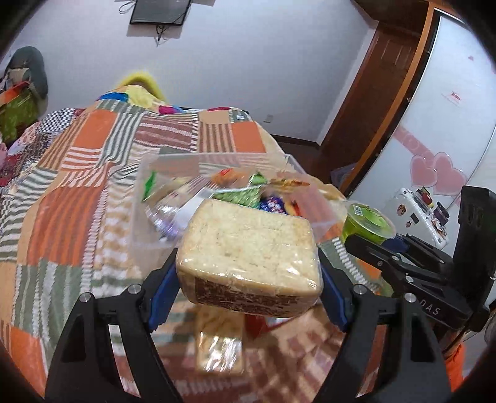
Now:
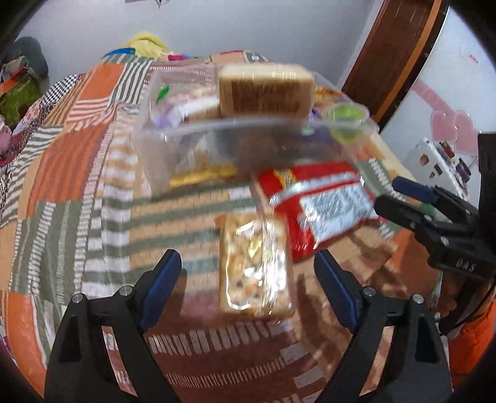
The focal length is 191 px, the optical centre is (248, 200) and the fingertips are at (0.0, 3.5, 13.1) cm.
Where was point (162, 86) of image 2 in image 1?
[149, 175]
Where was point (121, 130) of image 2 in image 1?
[113, 208]
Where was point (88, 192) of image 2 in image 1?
[87, 262]
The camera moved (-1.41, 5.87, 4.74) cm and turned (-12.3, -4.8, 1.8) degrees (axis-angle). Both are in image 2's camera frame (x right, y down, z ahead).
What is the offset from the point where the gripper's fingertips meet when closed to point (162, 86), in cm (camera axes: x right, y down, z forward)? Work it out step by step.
Same point in image 1: (149, 175)
Lens distortion: too large to triangulate
Estimated depth ≈ 18.8 cm
Right of the camera ≈ -10.6 cm
Down from the camera ≈ -14.1 cm
From the fingertips = (right, down, depth) - fingertips = (-10.6, -14.1, 18.8) - (0.0, 3.5, 13.1) = (-10.6, -17.6, 5.7) cm
Between the fingers? no
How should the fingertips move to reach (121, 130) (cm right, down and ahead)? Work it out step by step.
Same point in image 1: (113, 208)
Lens distortion: too large to triangulate
Estimated depth ≈ 19.9 cm
Right of the camera ≈ -16.8 cm
Down from the camera ≈ -9.3 cm
From the fingertips = (right, down, depth) - fingertips = (-16.8, -9.3, 19.9) - (0.0, 3.5, 13.1) = (-16.8, -12.8, 6.8) cm
Between the fingers? no
